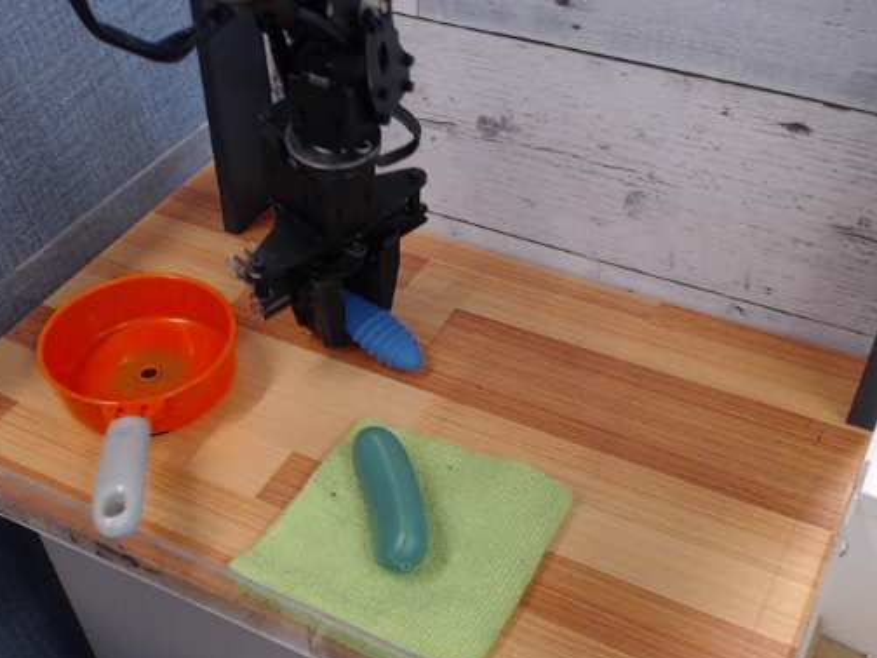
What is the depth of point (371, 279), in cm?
51.2
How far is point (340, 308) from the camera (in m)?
0.493
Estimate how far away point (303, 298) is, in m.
0.486
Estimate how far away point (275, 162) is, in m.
0.461
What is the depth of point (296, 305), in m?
0.507
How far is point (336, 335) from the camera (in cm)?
50.5
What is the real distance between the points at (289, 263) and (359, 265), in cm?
6.3
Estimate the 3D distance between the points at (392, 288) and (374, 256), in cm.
2.6
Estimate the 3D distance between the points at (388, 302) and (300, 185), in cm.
8.6
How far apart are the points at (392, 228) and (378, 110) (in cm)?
8.2
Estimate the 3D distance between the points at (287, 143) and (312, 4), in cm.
8.7
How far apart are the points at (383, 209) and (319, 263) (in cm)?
3.8
